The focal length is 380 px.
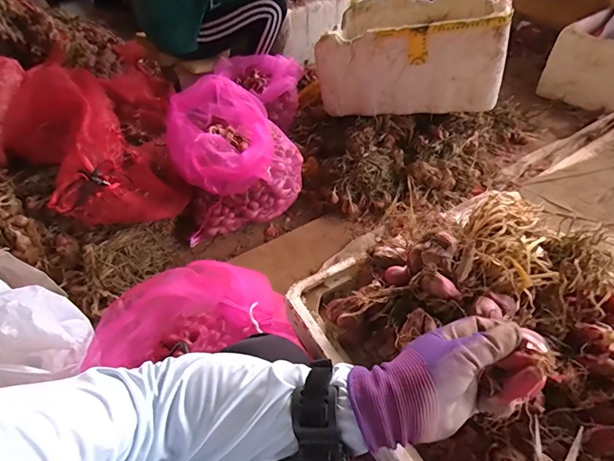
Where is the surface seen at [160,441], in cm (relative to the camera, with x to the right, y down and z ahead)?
(-11.8, 17.0, 30.1)

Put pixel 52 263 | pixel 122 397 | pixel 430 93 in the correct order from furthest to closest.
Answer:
pixel 430 93 > pixel 52 263 > pixel 122 397

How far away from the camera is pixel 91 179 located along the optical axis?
3.045 ft

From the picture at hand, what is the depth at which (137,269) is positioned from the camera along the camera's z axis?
933 mm

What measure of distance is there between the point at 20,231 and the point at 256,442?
88.9cm

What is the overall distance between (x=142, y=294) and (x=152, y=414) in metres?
0.397

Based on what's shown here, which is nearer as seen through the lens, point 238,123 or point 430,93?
point 238,123

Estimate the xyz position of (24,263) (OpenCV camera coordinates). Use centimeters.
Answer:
(-67.6, 7.9, 87.6)

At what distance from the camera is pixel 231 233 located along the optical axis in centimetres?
113.1

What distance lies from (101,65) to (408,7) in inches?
44.22

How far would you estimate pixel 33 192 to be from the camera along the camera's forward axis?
949mm

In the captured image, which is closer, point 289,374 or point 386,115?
point 289,374

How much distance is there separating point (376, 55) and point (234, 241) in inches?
29.10

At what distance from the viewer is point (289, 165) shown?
1083 mm

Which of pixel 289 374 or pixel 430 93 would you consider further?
pixel 430 93

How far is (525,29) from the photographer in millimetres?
2020

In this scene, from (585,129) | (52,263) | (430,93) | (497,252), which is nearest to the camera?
(497,252)

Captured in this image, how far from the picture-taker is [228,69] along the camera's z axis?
1389 millimetres

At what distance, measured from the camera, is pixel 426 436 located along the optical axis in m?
0.291

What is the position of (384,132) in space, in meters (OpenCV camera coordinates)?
(0.264, -0.341, 1.338)

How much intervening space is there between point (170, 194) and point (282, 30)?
94.3 centimetres

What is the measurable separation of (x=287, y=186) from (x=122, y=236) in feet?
1.499

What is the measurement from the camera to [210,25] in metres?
1.321
